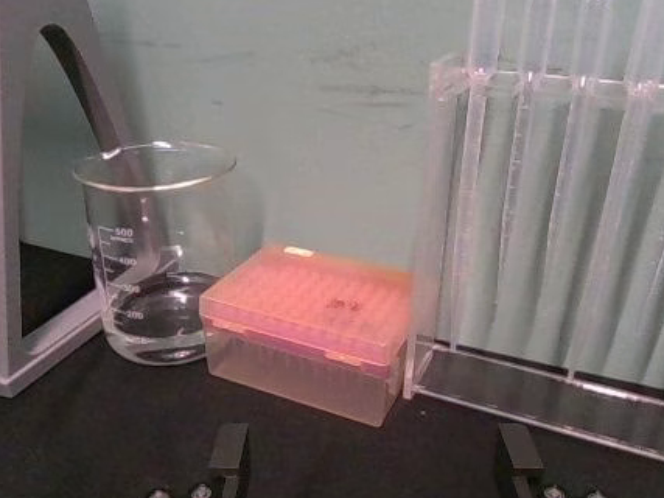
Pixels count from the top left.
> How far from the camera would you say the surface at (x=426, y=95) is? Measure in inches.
The depth is 13.8in.
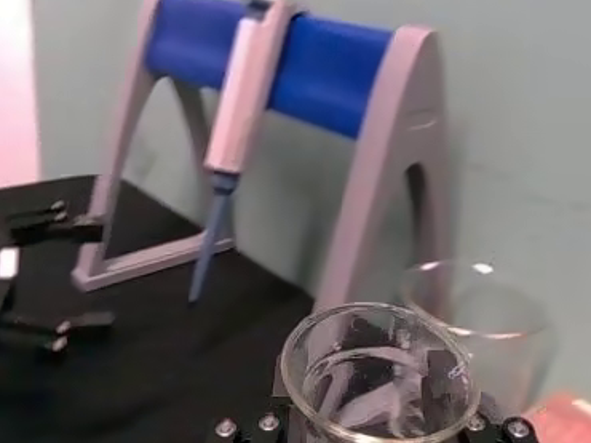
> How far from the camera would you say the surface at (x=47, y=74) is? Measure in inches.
The depth is 39.7in.
